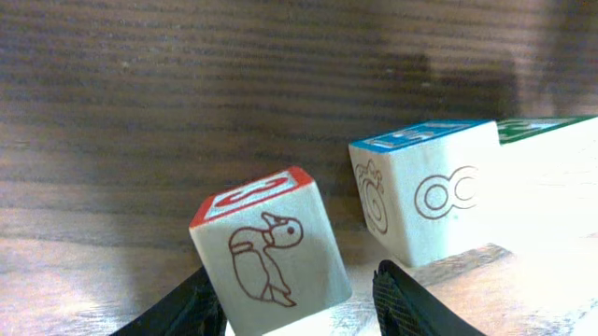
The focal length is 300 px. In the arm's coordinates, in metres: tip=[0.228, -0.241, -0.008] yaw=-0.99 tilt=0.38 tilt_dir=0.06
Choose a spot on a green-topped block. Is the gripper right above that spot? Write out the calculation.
Green-topped block: at (551, 178)
Where the gripper would land: (298, 275)
Gap right in the image ≈ 0.064 m
Gap up in the image ≈ 0.033 m
Image right, in the arm's axes = (cos(yaw), sin(yaw)) = (cos(-0.99), sin(-0.99)) = (0.549, -0.836)
Image up, in the arm's axes = (-sin(yaw), cos(yaw)) = (0.836, 0.549)
Move = gap right × image right + gap up × image up = 0.064 × (0.549, -0.836) + 0.033 × (0.836, 0.549) = (0.063, -0.035) m
Target = tip + move = (0.228, -0.241) + (0.063, -0.035) = (0.291, -0.276) m
Distance to move = √(0.063² + (-0.035)²) = 0.072 m
Lined up (within 0.02 m)? 0.072 ≥ 0.02, so no
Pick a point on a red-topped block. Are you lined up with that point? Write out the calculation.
Red-topped block: at (272, 246)
Where the gripper would land: (298, 275)
Gap right in the image ≈ -0.011 m
Gap up in the image ≈ 0.019 m
Image right, in the arm's axes = (cos(yaw), sin(yaw)) = (cos(-0.99), sin(-0.99)) = (0.549, -0.836)
Image up, in the arm's axes = (-sin(yaw), cos(yaw)) = (0.836, 0.549)
Move = gap right × image right + gap up × image up = -0.011 × (0.549, -0.836) + 0.019 × (0.836, 0.549) = (0.010, 0.020) m
Target = tip + move = (0.228, -0.241) + (0.010, 0.020) = (0.238, -0.221) m
Distance to move = √(0.010² + 0.020²) = 0.022 m
Lined up (within 0.02 m)? 0.022 ≥ 0.02, so no
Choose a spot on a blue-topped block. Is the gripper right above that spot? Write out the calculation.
Blue-topped block: at (425, 191)
Where the gripper would land: (298, 275)
Gap right in the image ≈ 0.026 m
Gap up in the image ≈ 0.031 m
Image right, in the arm's axes = (cos(yaw), sin(yaw)) = (cos(-0.99), sin(-0.99)) = (0.549, -0.836)
Image up, in the arm's axes = (-sin(yaw), cos(yaw)) = (0.836, 0.549)
Move = gap right × image right + gap up × image up = 0.026 × (0.549, -0.836) + 0.031 × (0.836, 0.549) = (0.040, -0.005) m
Target = tip + move = (0.228, -0.241) + (0.040, -0.005) = (0.268, -0.246) m
Distance to move = √(0.040² + (-0.005)²) = 0.040 m
Lined up (within 0.02 m)? 0.040 ≥ 0.02, so no
